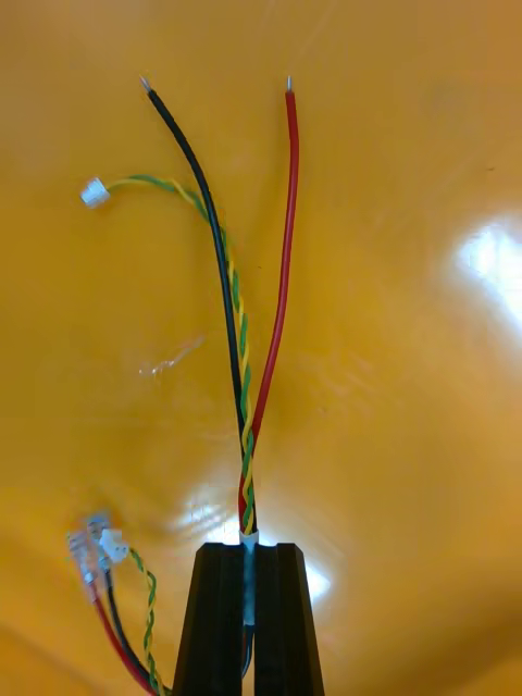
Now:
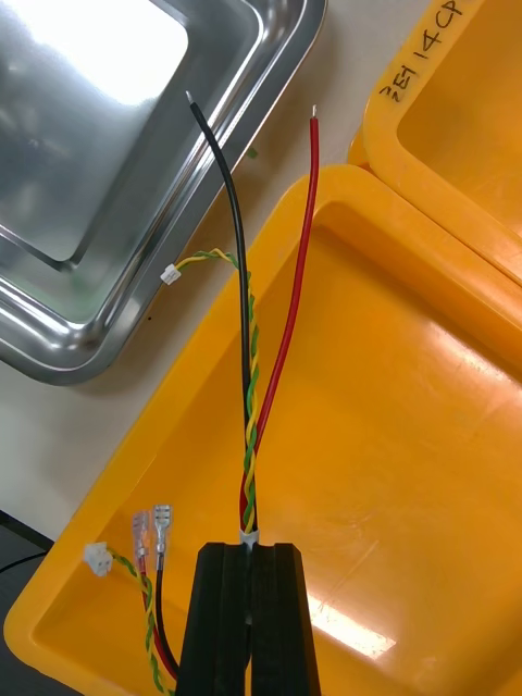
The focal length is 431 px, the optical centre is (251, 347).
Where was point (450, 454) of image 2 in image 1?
[409, 216]
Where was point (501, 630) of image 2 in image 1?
[437, 630]
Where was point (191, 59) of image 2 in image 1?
out of view
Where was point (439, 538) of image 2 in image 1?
[347, 434]
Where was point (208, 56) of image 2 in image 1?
out of view
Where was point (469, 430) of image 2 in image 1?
[470, 150]
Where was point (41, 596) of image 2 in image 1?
out of view
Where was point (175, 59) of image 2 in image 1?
out of view
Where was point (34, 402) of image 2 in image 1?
out of view
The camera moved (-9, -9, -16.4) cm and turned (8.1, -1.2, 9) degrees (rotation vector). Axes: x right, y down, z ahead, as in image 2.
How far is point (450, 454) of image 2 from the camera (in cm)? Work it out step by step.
Same point in image 1: (409, 216)
Lens distortion: small
With the camera's turn undone = (409, 216) rotated by (-8.1, 1.2, -9) degrees = (396, 256)
Shift in y = 256 - 454 = -198 px
Pixels from centre = 256 - 347 = -91 px
Depth = (focal length * move down - pixels from centre * move ahead) / shift = (431 * (-9) - (-91) * (-16.4)) / (-198) = (-3879 - 1492.4) / (-198) = -5371.4 / (-198) = 27.1 cm
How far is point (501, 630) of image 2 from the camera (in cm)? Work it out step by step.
Same point in image 1: (437, 630)
Lens distortion: small
With the camera's turn undone = (437, 630) rotated by (-8.1, 1.2, -9) degrees = (521, 691)
Shift in y = 691 - 630 = 61 px
Pixels from centre = 691 - 347 = 344 px
Depth = (focal length * move down - pixels from centre * move ahead) / shift = (431 * (-9) - 344 * (-16.4)) / 61 = (-3879 - (-5641.6)) / 61 = 1762.6 / 61 = 28.9 cm
